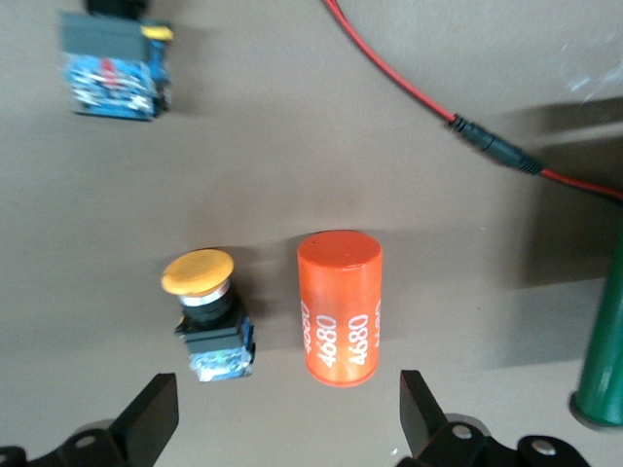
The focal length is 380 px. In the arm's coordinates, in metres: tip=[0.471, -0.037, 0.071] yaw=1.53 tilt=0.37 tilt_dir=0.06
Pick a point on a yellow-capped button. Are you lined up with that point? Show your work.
Yellow-capped button: at (209, 315)
Going straight down, the gripper lands at: (292, 277)
Gap right in the picture: about -0.047 m
Gap up in the picture: about -0.004 m
Picture right, in the arm's axes = (cos(yaw), sin(yaw)) = (cos(1.53), sin(1.53)) = (0.041, 0.999)
Picture up, in the arm's axes = (-sin(yaw), cos(yaw)) = (-0.999, 0.041)
Move = gap right * picture right + gap up * picture up = -0.047 * (0.041, 0.999) + (-0.004) * (-0.999, 0.041) = (0.002, -0.047) m
Goal = tip + move = (0.471, -0.037) + (0.002, -0.047) = (0.473, -0.084) m
Distance to move = sqrt(0.002^2 + (-0.047)^2) = 0.047 m
Lined up (within 0.02 m)? 0.047 >= 0.02, so no
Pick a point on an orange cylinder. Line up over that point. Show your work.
Orange cylinder: at (340, 306)
Going straight down, the gripper lands at: (292, 277)
Gap right in the picture: about 0.026 m
Gap up in the picture: about 0.008 m (measured parallel to the ground, though from here the point appears below the landing spot)
Picture right, in the arm's axes = (cos(yaw), sin(yaw)) = (cos(1.53), sin(1.53)) = (0.041, 0.999)
Picture up, in the arm's axes = (-sin(yaw), cos(yaw)) = (-0.999, 0.041)
Move = gap right * picture right + gap up * picture up = 0.026 * (0.041, 0.999) + 0.008 * (-0.999, 0.041) = (-0.007, 0.026) m
Goal = tip + move = (0.471, -0.037) + (-0.007, 0.026) = (0.464, -0.011) m
Distance to move = sqrt((-0.007)^2 + 0.026^2) = 0.027 m
Lined up to begin with (within 0.02 m)? 0.027 >= 0.02, so no
